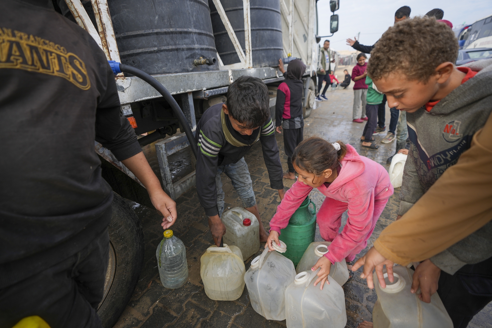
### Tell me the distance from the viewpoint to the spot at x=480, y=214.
0.73 m

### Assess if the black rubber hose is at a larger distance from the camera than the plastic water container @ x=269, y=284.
yes

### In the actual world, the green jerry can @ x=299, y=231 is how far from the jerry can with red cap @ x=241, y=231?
0.36 m

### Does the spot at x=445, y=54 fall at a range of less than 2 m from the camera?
yes

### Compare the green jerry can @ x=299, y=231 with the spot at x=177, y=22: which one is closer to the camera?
the green jerry can @ x=299, y=231

